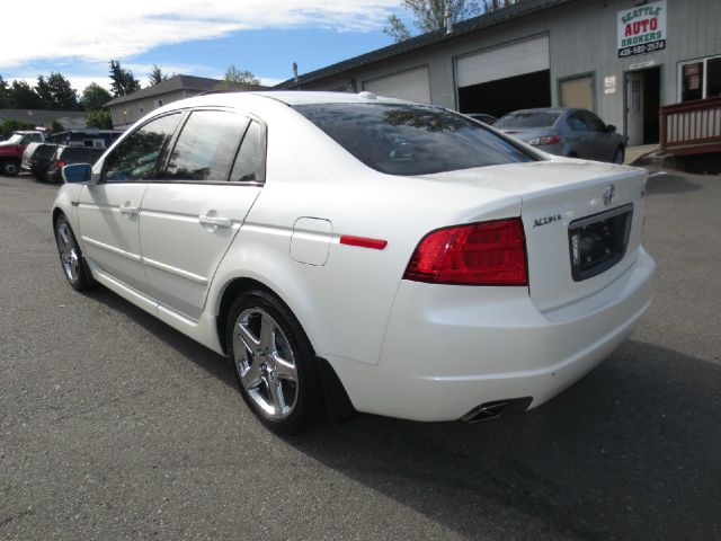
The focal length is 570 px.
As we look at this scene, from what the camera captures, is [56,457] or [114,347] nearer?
[56,457]

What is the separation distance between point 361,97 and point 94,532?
258cm

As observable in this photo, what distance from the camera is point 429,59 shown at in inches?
880

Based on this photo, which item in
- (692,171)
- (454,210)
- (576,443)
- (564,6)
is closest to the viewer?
(454,210)

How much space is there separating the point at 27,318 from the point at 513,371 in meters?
4.16

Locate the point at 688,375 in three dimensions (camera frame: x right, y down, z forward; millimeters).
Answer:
(1860, 597, 3256)

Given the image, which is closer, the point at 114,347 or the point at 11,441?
the point at 11,441

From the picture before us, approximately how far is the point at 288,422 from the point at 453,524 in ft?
2.93

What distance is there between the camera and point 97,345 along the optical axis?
403 centimetres

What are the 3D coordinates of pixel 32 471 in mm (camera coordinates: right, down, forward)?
(-1484, 909, 2598)

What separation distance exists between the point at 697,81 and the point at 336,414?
1597 centimetres

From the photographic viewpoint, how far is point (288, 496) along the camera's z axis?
238 cm

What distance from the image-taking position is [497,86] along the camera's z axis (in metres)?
21.3

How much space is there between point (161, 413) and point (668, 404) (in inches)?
105

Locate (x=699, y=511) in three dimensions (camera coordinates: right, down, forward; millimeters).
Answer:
(1290, 917, 2191)

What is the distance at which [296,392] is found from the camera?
8.52ft

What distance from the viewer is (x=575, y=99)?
17.5 metres

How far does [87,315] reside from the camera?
15.3ft

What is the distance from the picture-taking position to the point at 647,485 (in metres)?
2.36

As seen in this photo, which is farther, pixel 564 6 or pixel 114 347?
pixel 564 6

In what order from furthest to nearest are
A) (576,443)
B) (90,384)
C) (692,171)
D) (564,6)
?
(564,6) → (692,171) → (90,384) → (576,443)

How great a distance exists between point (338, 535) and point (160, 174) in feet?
7.88

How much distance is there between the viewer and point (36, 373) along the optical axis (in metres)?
3.62
